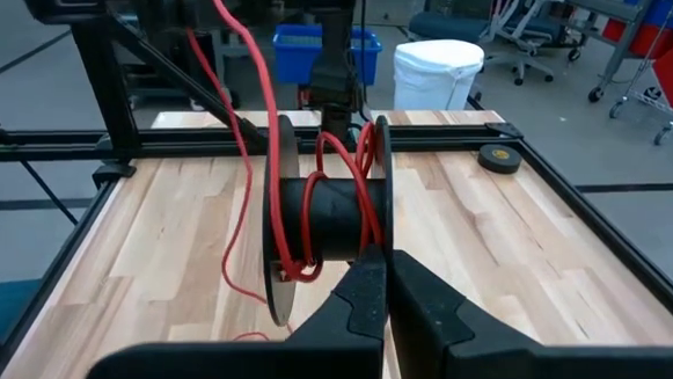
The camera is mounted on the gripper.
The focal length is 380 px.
Q: Pixel x=161, y=255 — depth? A rough figure will do.
A: 48cm.
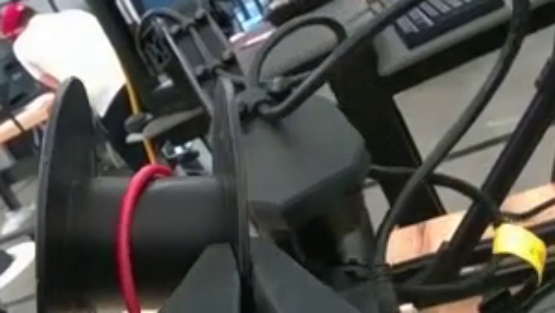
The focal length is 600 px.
Q: Pixel x=356, y=110 — depth? A rough figure will do.
A: 108cm.
